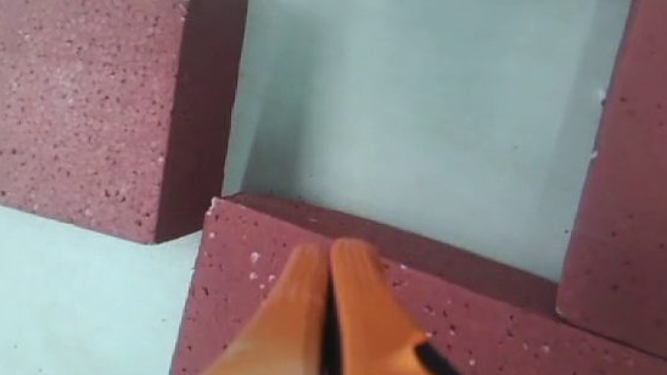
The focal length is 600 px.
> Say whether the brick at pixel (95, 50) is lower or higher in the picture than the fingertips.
Higher.
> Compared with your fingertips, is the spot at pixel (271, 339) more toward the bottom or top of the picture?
Bottom.
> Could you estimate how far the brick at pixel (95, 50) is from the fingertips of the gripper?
Around 0.173 metres.
